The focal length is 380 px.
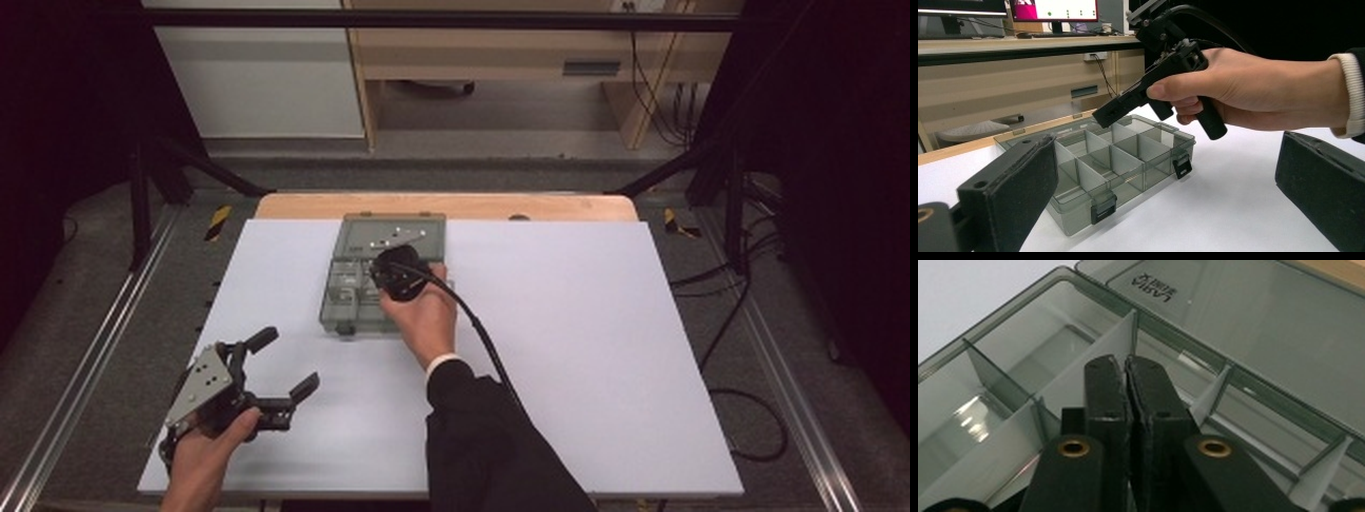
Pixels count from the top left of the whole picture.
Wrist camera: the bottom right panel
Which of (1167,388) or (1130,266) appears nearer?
(1167,388)

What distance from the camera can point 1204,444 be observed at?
74 millimetres

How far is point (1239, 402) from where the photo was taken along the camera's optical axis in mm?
196

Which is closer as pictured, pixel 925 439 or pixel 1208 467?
pixel 1208 467

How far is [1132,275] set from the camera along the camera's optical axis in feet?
0.75

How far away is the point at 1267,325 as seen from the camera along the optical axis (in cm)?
22.8

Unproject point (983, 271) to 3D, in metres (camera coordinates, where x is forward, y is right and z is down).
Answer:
(0.244, -0.107, -0.078)

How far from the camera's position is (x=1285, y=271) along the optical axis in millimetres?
255

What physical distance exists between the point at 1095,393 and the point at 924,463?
0.413 feet

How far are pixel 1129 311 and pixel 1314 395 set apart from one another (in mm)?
102

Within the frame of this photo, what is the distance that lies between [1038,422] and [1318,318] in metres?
0.17

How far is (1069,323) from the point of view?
219 millimetres

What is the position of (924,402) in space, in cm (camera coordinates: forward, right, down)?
(16.0, -9.8, 0.8)

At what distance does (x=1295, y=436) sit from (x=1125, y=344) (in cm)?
9.0

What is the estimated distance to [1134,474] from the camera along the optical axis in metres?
0.09

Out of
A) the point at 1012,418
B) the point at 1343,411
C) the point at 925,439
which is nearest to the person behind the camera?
the point at 1012,418

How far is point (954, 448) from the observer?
172mm
